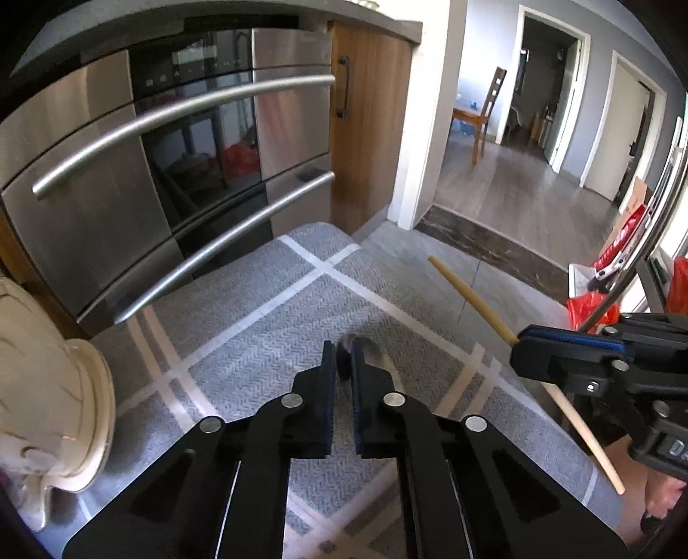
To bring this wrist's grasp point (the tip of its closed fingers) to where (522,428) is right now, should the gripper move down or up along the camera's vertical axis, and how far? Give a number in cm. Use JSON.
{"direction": "down", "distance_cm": 4.7}

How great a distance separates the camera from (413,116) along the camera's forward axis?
768 mm

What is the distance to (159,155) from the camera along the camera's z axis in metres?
0.253

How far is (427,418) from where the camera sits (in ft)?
0.224

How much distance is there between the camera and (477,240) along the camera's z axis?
3.557ft

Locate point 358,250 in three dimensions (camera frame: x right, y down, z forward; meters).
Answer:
(0.011, -0.026, 0.200)

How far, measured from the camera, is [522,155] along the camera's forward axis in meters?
2.391

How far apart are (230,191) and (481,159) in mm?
2295

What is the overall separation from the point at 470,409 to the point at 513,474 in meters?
0.079

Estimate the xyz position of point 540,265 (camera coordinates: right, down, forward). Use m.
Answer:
(0.938, -0.088, 1.009)

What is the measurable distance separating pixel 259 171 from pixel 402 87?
1.992ft

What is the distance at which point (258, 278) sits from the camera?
0.175 m

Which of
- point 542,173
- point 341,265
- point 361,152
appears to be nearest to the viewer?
point 341,265

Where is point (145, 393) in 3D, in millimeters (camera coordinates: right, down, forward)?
(-115, 63, 112)

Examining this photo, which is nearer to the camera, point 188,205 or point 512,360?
point 512,360

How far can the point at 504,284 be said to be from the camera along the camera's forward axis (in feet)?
2.975

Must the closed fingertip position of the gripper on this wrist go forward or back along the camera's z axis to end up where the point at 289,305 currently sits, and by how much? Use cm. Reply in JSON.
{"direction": "forward", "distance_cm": 3.1}

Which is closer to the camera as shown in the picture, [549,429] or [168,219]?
[549,429]

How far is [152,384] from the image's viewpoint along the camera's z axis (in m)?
0.116

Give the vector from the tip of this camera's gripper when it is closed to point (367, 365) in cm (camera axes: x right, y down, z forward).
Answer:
(0.9, -0.3, -3.2)

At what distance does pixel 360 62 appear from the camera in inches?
18.23

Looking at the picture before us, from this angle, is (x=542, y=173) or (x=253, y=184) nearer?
(x=253, y=184)

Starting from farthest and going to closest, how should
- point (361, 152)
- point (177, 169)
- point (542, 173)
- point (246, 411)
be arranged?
1. point (542, 173)
2. point (361, 152)
3. point (177, 169)
4. point (246, 411)

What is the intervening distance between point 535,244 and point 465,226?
445mm

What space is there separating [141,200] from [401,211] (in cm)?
95.8

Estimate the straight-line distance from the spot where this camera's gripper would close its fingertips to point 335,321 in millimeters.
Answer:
29

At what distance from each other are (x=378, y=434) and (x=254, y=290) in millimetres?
128
